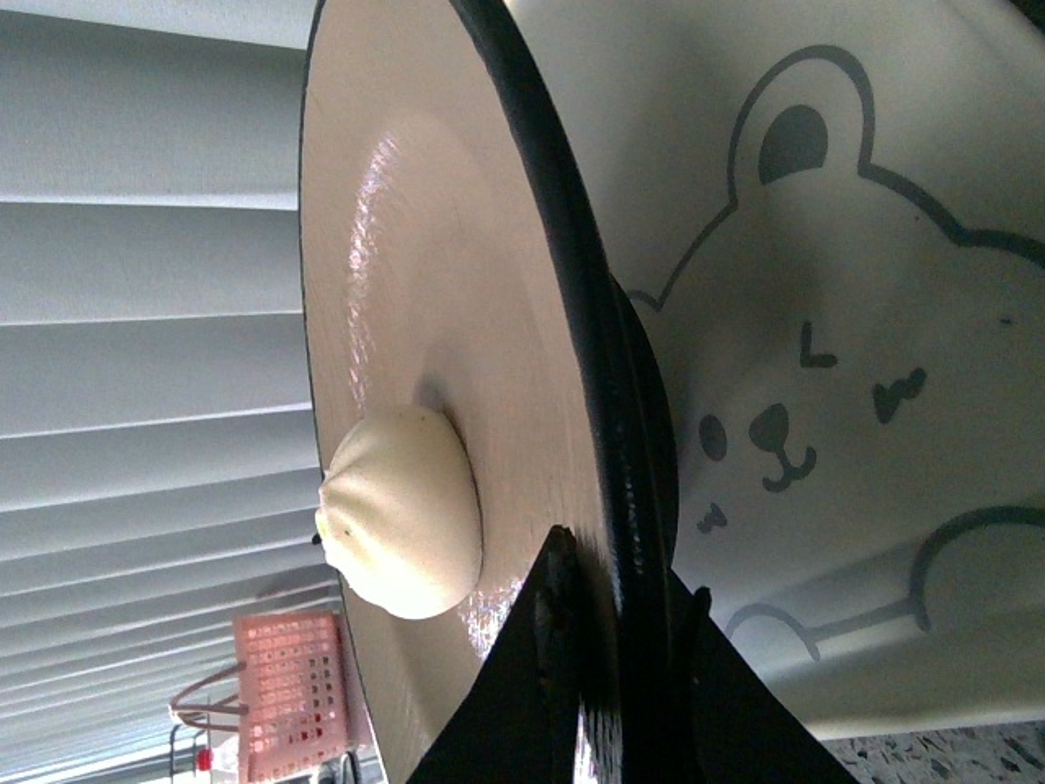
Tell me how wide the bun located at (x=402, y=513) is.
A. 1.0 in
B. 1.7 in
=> B
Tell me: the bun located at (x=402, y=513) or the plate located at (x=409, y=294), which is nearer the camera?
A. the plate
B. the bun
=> B
